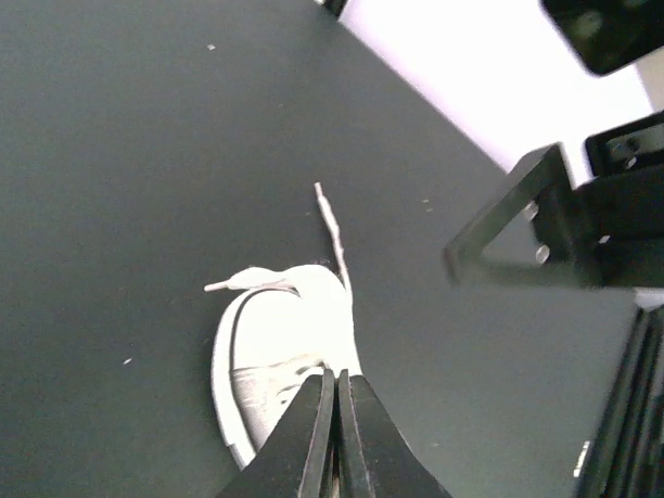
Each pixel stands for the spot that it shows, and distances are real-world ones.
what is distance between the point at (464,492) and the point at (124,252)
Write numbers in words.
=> twenty-eight centimetres
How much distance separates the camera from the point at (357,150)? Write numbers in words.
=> forty-nine centimetres
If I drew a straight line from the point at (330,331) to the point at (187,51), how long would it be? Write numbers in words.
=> thirty-seven centimetres
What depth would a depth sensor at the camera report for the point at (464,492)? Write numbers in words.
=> twenty-eight centimetres
